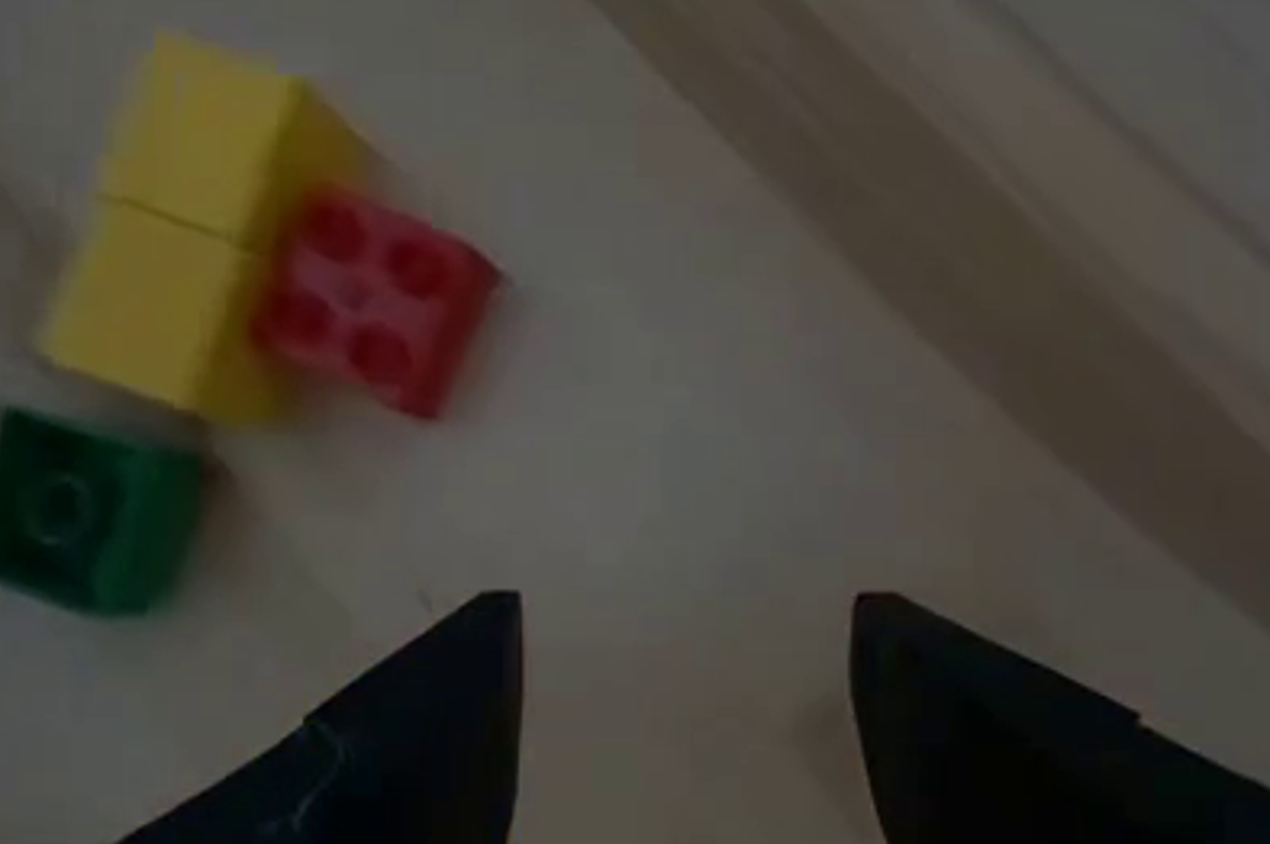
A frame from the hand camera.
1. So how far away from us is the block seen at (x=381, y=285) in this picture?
0.18 m.
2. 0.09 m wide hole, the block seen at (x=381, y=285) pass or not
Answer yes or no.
Yes.
